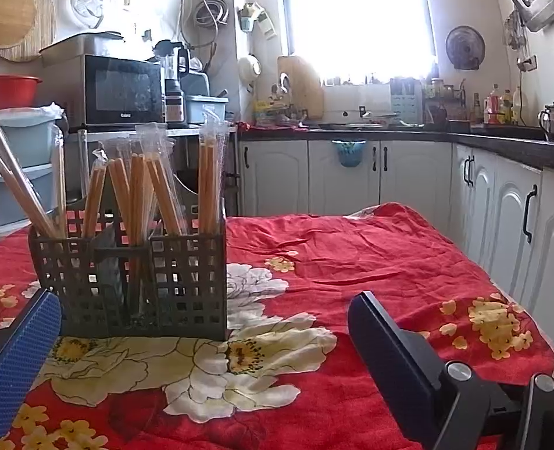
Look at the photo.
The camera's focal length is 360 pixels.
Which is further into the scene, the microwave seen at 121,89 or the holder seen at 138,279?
the microwave
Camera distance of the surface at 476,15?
183.6 centimeters
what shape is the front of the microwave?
rectangular
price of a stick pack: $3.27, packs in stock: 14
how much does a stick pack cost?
a stick pack costs $3.27.
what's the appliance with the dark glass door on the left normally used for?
heating up food
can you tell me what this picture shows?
a kitchen with white cabinets and a bright window, seen across a table with a red floral cloth and a dark basket of thin sticks, with gripper jaws at the bottom edges.
